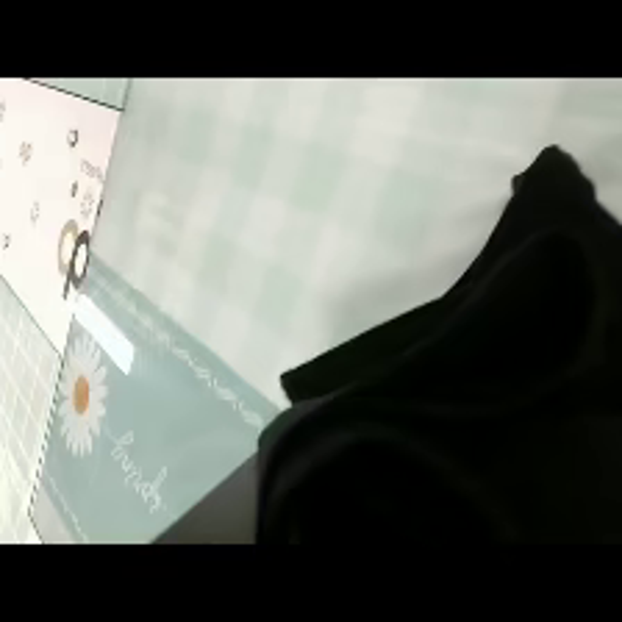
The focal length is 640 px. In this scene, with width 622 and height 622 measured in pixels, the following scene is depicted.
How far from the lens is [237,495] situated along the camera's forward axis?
0.517 feet

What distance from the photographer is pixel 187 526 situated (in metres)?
0.141
